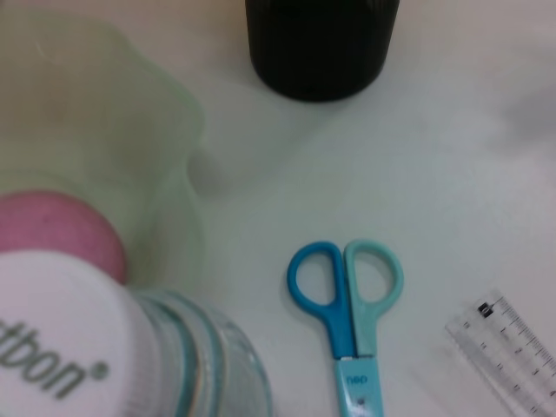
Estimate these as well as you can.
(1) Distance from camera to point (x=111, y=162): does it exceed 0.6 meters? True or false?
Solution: false
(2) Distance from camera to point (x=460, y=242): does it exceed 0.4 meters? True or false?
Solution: false
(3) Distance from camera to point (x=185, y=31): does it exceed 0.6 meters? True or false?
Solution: false
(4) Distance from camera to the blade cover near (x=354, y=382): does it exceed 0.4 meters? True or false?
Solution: false
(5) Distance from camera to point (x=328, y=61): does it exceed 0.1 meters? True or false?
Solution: true
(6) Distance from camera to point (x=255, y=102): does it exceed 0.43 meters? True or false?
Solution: false
